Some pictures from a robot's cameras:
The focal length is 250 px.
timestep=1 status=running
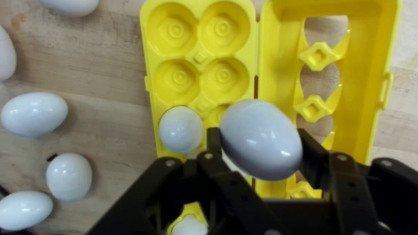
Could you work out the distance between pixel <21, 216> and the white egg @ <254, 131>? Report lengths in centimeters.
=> around 30.8 centimetres
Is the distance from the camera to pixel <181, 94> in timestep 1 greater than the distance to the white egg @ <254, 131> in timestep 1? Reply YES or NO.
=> YES
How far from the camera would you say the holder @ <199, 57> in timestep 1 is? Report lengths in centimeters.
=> around 23.3 centimetres
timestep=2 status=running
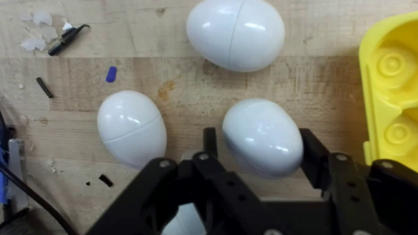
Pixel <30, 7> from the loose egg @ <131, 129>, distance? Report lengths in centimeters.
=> around 14.2 centimetres
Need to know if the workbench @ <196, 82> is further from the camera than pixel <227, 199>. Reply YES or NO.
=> YES
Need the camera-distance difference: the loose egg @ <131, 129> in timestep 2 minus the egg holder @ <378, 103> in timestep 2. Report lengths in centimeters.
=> around 2.8 centimetres
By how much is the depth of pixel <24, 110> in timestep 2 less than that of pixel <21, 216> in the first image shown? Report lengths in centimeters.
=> 6.1 centimetres
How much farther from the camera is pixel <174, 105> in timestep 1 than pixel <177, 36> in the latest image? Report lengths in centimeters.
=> 7.2 centimetres
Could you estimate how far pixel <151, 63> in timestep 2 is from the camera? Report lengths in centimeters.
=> around 20.0 centimetres
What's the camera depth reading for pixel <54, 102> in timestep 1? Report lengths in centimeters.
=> around 26.0 centimetres
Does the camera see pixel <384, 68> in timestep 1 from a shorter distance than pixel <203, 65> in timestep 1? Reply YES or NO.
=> YES
